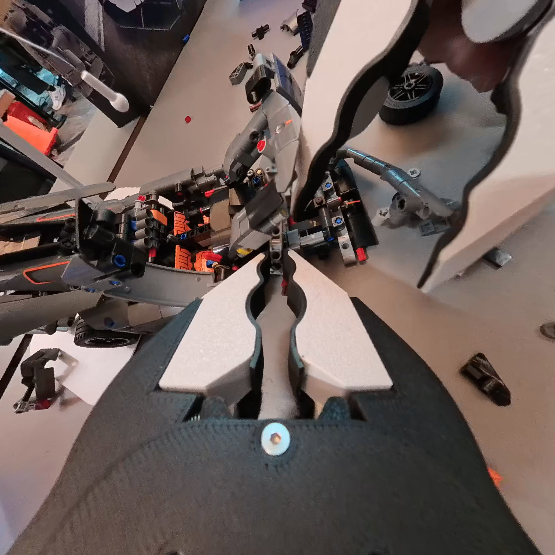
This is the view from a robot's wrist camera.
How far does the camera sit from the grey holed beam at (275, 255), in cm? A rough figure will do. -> 14
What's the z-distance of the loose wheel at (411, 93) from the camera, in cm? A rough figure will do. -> 17
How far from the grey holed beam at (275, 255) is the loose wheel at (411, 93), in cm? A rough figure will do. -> 16
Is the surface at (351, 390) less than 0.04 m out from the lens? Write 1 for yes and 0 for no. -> 0
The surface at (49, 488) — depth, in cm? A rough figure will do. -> 20
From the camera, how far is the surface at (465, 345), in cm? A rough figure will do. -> 13
